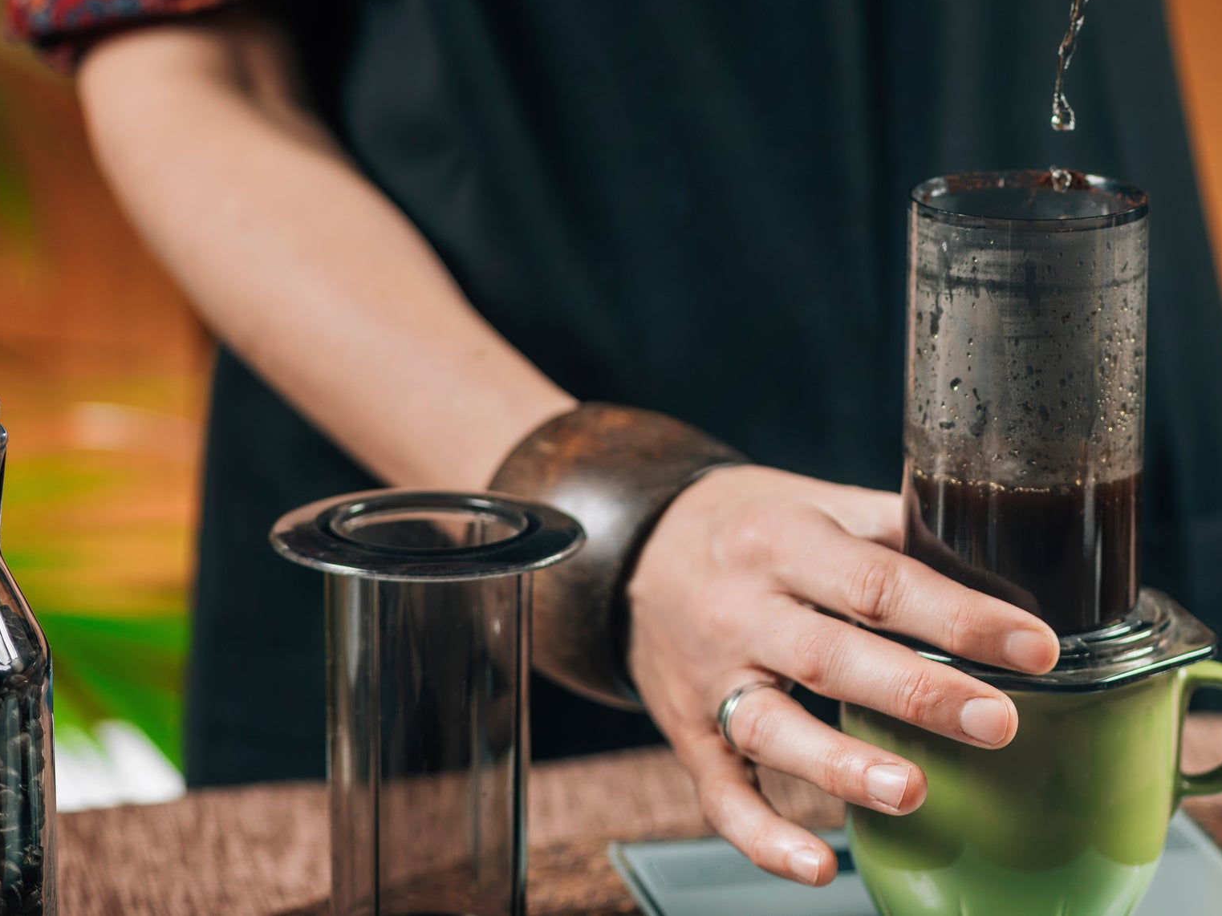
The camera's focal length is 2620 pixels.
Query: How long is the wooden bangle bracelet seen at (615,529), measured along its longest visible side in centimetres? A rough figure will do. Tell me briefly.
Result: Around 8 cm, longest side.
